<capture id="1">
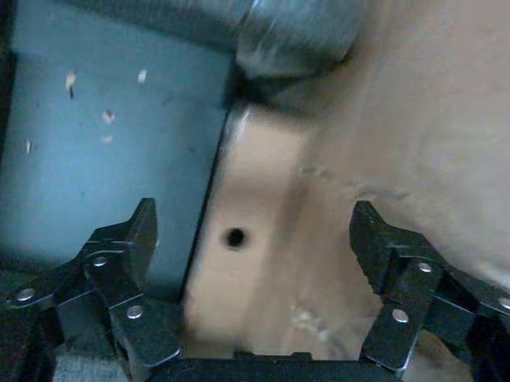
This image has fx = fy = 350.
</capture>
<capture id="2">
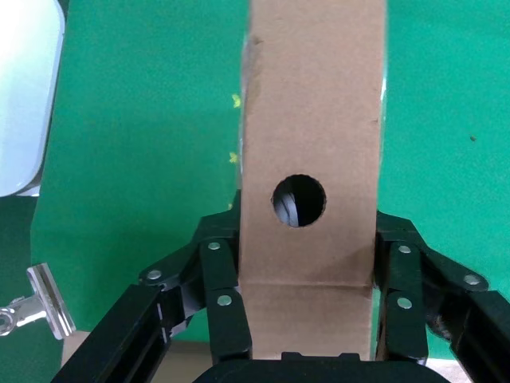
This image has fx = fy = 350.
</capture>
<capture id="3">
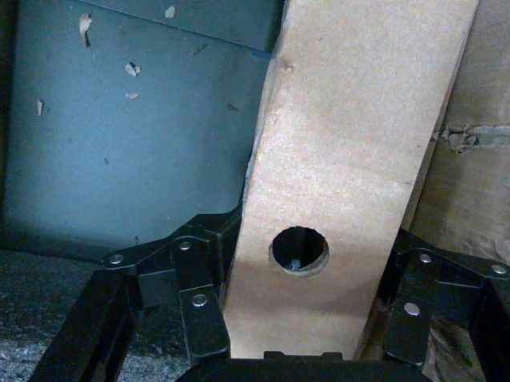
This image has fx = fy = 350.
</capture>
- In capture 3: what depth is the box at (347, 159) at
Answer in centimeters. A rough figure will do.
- About 11cm.
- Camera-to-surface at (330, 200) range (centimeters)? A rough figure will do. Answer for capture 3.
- It's about 11cm away.
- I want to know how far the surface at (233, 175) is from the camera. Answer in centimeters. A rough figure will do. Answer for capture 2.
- Looks like 38cm.
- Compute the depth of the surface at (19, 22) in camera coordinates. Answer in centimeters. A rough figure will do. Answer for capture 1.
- Depth: 22cm.
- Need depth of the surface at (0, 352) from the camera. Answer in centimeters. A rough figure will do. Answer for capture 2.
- Estimated at 39cm.
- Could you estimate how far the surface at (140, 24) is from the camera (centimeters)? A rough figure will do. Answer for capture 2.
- Maybe 38cm.
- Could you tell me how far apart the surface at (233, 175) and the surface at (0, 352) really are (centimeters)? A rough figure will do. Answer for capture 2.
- The distance is about 32cm.
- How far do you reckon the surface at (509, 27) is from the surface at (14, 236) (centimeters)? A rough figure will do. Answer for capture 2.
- Looks like 60cm.
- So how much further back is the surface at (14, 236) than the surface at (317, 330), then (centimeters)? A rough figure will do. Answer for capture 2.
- Just about 27cm.
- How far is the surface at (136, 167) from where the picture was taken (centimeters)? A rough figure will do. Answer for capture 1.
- 27cm, roughly.
